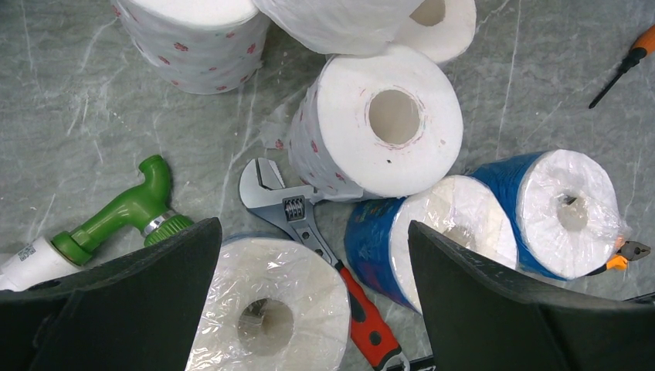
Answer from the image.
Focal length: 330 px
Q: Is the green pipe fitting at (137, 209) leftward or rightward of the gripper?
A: Left, as far as I can tell.
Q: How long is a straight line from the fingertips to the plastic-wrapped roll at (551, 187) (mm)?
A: Something like 230mm.
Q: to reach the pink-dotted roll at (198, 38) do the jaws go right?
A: no
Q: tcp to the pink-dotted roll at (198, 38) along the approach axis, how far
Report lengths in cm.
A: Approximately 12.7cm.
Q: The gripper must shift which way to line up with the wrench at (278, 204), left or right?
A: Left!
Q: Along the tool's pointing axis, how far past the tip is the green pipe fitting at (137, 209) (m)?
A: Something like 0.068m.
